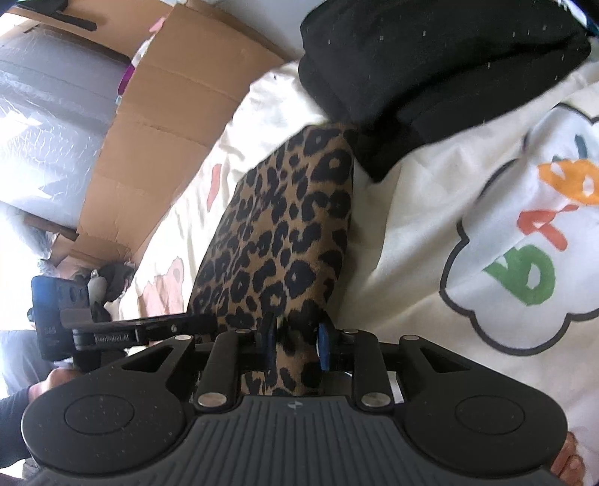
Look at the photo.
- Can you tell how far point (466, 218) is from the camera?
- It's 5.4 inches away.
- As seen in the photo, which lies farther from the camera: the black garment seen at (429, 59) or point (211, 88)?
- Point (211, 88) is further away.
- Going by depth from the camera, is point (228, 377) the nearer one relative to point (481, 74)? (yes/no)
- yes
